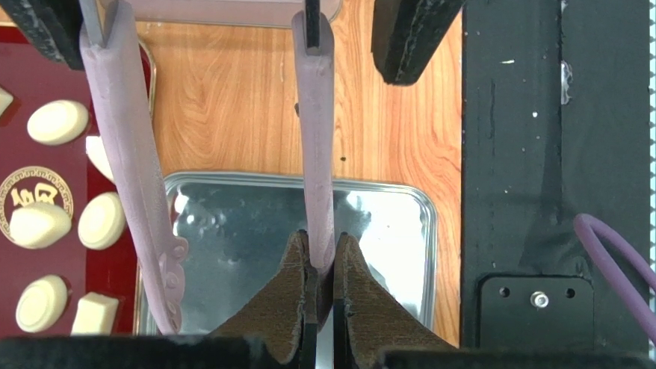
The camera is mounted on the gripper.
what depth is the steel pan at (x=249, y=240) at about 12.6 inches
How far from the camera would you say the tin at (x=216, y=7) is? about 11.4 inches
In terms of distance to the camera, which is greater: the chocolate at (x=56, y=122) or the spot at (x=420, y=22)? the chocolate at (x=56, y=122)
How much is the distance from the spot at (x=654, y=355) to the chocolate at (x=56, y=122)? about 16.1 inches
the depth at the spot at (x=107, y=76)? about 2.8 inches
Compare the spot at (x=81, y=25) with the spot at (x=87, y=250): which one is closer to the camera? the spot at (x=81, y=25)
